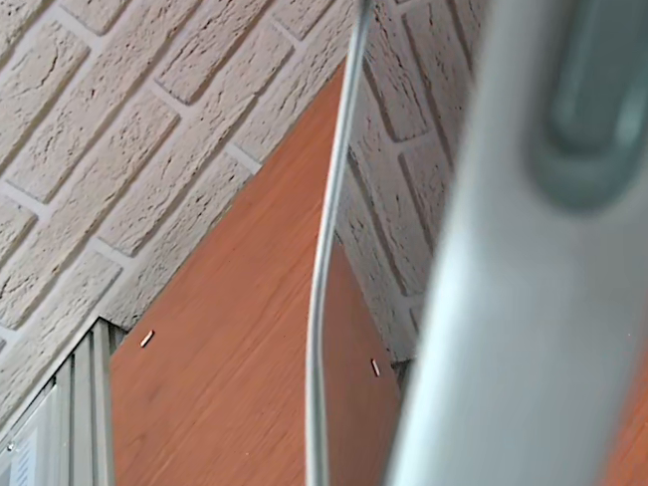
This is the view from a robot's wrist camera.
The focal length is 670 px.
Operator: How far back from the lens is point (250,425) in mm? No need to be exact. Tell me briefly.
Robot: Roughly 420 mm.
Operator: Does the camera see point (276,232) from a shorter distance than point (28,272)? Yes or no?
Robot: yes
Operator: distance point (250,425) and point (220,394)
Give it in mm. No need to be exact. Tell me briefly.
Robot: It's about 50 mm.
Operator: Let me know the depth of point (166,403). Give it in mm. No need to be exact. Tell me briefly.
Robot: Estimated at 512 mm.
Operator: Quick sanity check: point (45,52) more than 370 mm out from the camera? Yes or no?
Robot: yes
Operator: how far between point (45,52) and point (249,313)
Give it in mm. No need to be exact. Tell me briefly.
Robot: Looks like 280 mm.
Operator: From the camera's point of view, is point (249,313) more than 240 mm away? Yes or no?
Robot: yes
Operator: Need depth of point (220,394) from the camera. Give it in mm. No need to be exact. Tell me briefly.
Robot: Approximately 463 mm.
